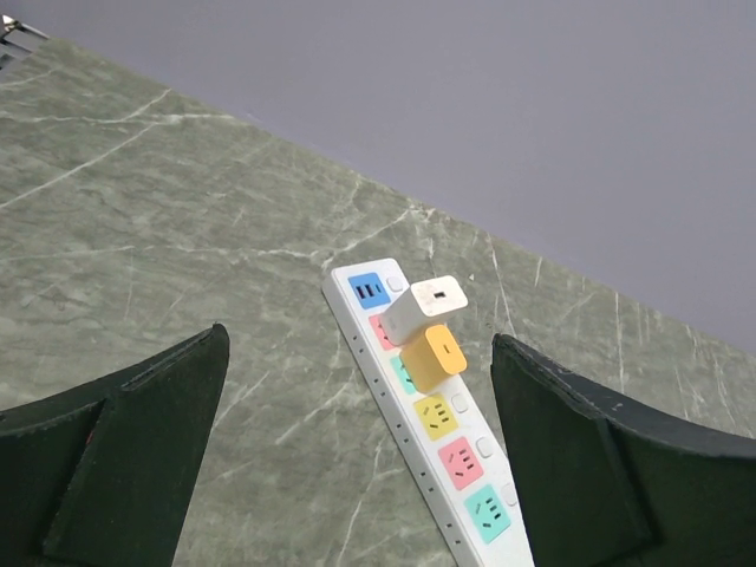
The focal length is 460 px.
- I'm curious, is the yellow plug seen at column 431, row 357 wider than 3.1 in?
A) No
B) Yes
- A
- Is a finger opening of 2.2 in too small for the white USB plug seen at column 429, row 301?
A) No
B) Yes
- A
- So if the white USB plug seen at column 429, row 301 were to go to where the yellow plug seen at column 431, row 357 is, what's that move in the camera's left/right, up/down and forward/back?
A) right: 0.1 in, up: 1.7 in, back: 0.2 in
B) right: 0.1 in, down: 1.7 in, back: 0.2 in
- B
